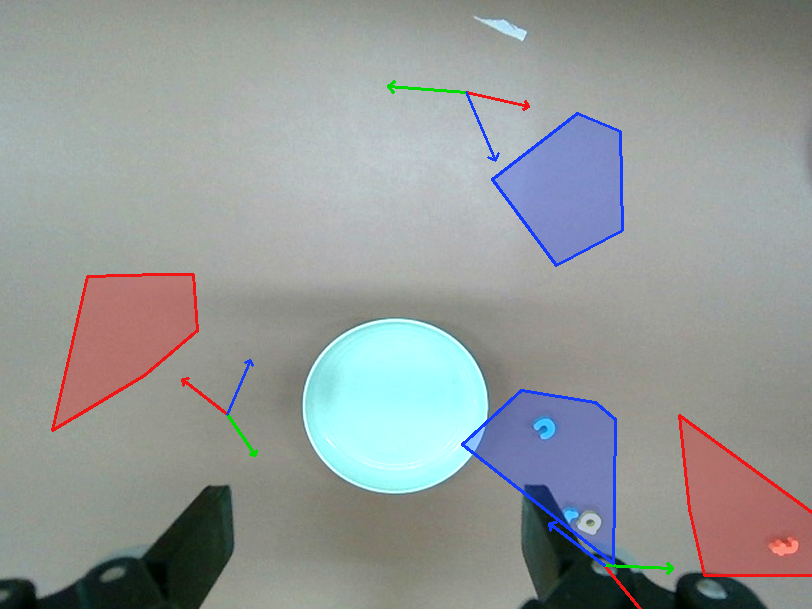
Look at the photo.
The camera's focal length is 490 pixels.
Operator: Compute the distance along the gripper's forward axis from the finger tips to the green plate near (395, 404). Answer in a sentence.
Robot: To be level with the green plate near (395, 404), the gripper must still advance 15 inches.
